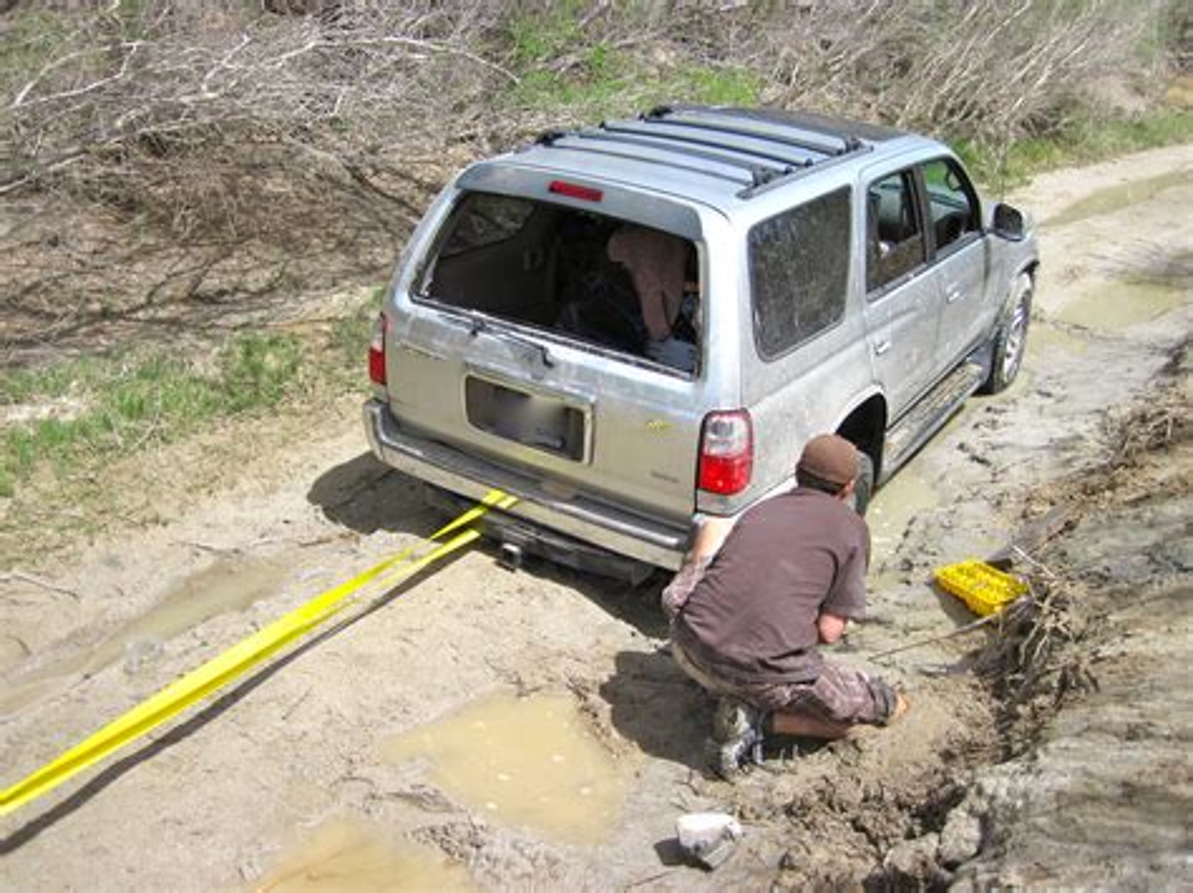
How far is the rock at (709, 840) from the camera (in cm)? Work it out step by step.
Edge pixels: (675, 833), (743, 833)
Real span ≈ 22.5 cm
Span in pixels = 743 - 675 = 68 px
Focal length ≈ 1210 px
Distance from the camera = focal length * real span / span in pixels = 1210 * 22.5 / 68 = 400.4 cm
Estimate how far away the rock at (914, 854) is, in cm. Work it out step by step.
Edge pixels: (882, 865), (937, 850)
Real span ≈ 17.7 cm
Span in pixels = sqrt((937 - 882)^2 + (865 - 850)^2) = 57 px
Distance from the camera = focal length * real span / span in pixels = 1210 * 17.7 / 57 = 375.7 cm
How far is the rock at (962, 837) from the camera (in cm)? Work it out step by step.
Edge pixels: (957, 808), (957, 866)
Real span ≈ 17.7 cm
Span in pixels = 866 - 808 = 58 px
Distance from the camera = focal length * real span / span in pixels = 1210 * 17.7 / 58 = 369.3 cm
